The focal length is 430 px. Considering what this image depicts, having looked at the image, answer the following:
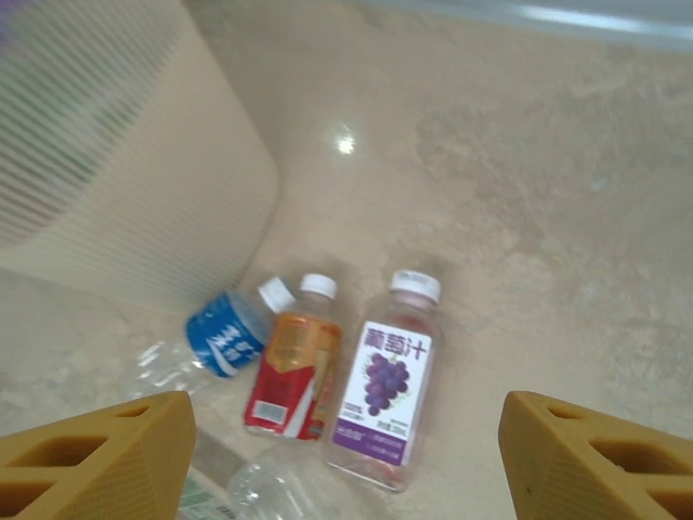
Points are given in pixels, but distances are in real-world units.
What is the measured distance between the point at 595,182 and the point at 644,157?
47mm

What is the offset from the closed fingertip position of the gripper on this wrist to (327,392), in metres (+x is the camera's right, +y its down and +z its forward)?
(-0.013, 0.071, 0.237)

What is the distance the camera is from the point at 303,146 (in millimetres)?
470

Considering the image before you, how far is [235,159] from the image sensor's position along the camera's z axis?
1.190ft

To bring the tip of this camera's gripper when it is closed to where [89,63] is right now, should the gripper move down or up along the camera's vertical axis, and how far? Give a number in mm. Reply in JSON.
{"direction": "up", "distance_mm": 135}

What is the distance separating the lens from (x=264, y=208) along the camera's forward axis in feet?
1.404

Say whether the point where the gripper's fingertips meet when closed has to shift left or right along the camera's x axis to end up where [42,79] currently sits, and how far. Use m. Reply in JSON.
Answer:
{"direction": "left", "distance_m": 0.146}

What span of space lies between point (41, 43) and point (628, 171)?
0.421 meters

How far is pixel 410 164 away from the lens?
42.5cm

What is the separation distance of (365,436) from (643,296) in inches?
9.32

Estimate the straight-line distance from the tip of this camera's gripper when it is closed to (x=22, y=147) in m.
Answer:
0.214

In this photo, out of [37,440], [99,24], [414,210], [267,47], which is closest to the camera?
[37,440]

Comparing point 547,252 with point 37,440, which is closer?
point 37,440

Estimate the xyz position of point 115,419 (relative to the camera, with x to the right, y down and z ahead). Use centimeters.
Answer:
(-4.1, 2.9, 7.6)

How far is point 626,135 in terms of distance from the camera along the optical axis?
0.376m

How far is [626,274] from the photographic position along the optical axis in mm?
334

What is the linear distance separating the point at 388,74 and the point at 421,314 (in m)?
0.292

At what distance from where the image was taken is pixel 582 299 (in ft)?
1.101

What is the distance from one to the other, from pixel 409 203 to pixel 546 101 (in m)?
0.166

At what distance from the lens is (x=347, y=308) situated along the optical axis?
38.6cm

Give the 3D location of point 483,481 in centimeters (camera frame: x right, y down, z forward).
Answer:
(10.2, 16.3, 30.8)

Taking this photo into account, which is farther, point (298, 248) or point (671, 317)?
point (298, 248)

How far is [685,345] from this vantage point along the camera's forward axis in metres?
0.305

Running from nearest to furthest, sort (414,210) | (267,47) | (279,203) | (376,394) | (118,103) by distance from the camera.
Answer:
1. (118,103)
2. (376,394)
3. (414,210)
4. (279,203)
5. (267,47)

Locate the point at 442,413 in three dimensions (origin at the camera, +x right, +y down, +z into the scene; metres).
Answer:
(0.077, 0.122, 0.332)

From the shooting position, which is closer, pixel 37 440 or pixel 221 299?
pixel 37 440

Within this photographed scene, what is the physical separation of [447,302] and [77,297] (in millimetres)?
405
